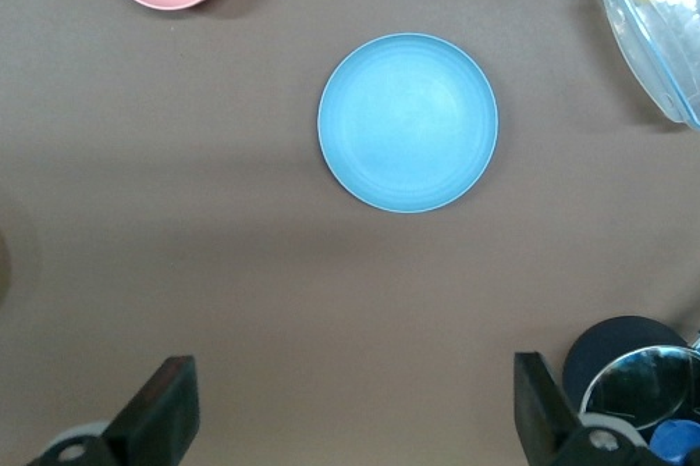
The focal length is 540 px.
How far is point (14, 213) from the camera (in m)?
0.65
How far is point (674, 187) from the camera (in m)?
0.62
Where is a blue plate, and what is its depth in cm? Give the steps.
Position in the image: (407, 110)
Endpoints: (319, 123), (497, 123)
Size in the image = 497 - 319 = 178 px
Physical size ≈ 20.2 cm
Distance from the camera = focal length * physical size / size in the image = 540 * 20.2 / 178 = 61.3 cm
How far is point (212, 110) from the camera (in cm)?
62.4
